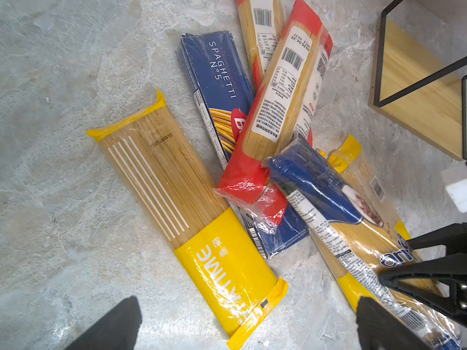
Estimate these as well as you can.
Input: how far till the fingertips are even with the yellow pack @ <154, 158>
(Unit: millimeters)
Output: around 160 mm
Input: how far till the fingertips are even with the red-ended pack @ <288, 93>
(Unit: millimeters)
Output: around 236 mm
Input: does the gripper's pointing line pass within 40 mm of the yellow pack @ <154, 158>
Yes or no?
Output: no
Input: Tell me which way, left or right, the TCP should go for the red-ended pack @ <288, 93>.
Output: right
